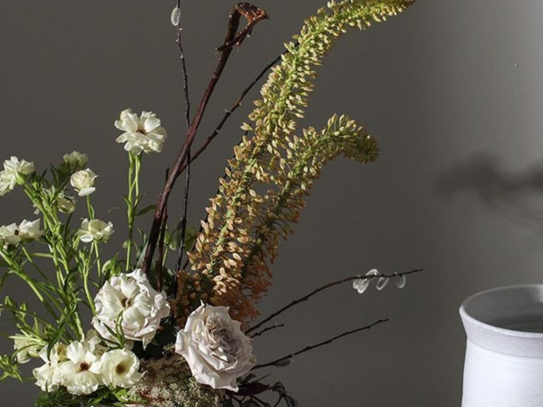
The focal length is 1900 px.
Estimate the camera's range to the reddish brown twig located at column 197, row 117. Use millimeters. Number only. 1779
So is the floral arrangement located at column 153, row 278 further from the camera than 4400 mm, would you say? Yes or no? no
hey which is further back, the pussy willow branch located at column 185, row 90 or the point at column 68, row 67 point at column 68, row 67
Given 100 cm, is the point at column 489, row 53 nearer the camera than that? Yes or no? no
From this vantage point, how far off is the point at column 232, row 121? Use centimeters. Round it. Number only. 216
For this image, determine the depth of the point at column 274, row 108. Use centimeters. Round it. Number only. 179
